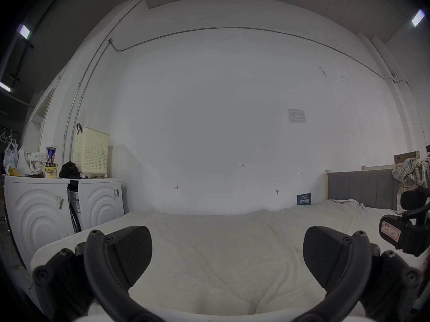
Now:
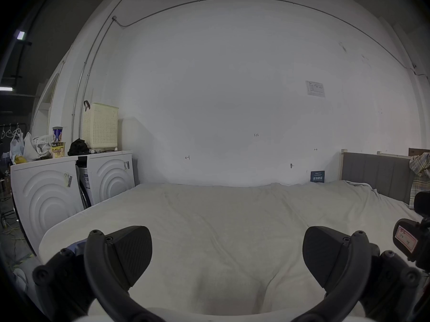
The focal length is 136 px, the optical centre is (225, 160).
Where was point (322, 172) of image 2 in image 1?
[309, 195]
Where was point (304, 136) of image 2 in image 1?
[288, 163]
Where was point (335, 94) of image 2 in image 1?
[316, 119]
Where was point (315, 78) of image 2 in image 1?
[296, 106]
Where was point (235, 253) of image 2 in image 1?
[225, 277]
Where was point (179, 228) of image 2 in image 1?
[170, 256]
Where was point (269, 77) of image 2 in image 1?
[253, 108]
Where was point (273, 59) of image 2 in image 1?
[256, 90]
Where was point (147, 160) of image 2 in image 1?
[136, 189]
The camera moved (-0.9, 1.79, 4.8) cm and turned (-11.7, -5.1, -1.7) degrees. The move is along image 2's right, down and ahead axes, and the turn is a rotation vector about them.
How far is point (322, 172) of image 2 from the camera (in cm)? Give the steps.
Same point in image 1: (309, 195)
Lens distortion: too large to triangulate
Estimated depth ≈ 114.7 cm
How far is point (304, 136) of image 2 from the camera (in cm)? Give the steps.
Same point in image 1: (288, 163)
Lens distortion: too large to triangulate
Estimated depth ≈ 113.8 cm
